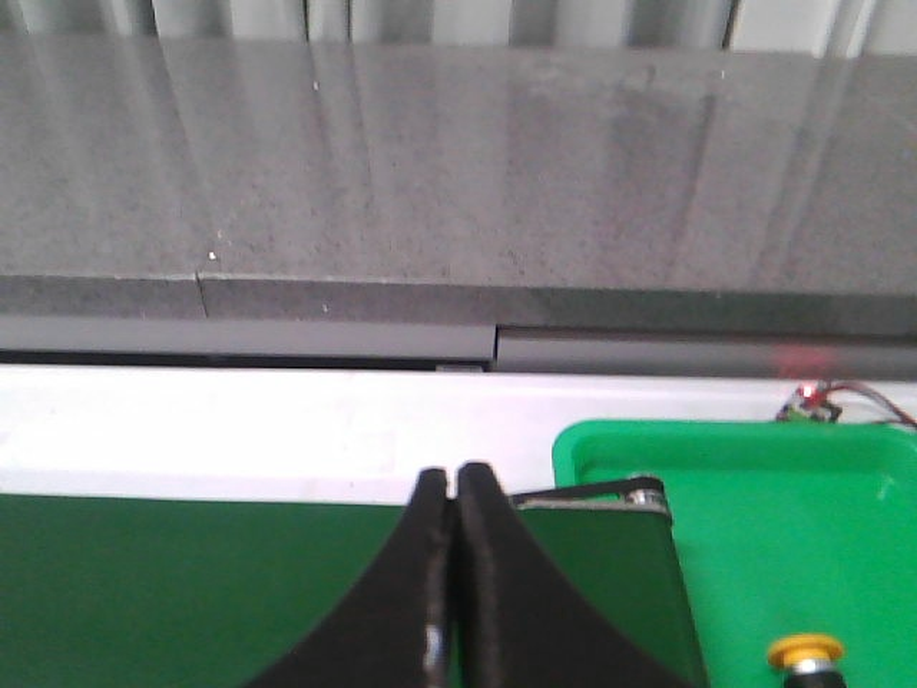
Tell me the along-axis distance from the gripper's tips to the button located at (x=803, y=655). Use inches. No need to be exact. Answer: approximately 7 inches
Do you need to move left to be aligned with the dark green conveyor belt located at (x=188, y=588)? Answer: yes
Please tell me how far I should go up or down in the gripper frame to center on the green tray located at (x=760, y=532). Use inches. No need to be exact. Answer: down 8 inches
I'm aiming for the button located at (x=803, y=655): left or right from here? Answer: right
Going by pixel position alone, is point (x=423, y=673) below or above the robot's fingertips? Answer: below
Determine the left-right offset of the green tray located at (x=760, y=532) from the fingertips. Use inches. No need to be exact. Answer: right 8 inches
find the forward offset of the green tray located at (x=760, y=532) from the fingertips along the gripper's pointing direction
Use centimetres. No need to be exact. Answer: approximately 29 centimetres
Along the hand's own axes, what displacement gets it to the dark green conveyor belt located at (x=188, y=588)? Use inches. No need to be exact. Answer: left 5 inches / down 7 inches / forward 7 inches
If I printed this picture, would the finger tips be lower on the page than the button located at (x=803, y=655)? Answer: no
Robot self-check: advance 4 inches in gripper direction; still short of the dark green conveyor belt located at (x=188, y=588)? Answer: yes
